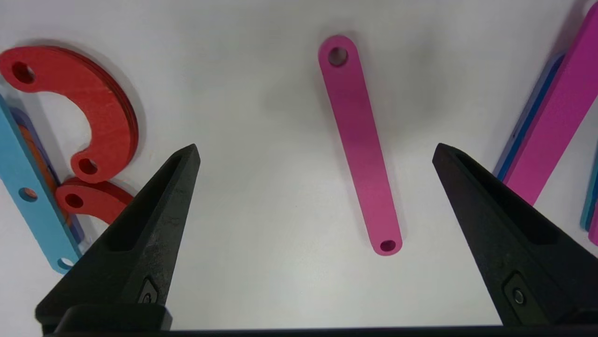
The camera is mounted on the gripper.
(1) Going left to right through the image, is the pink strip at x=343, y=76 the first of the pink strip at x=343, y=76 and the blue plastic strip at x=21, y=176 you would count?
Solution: no
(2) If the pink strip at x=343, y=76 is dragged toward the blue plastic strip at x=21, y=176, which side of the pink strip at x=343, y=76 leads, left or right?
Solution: left
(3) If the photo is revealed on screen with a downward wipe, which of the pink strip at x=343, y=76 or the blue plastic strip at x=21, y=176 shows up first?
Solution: the pink strip
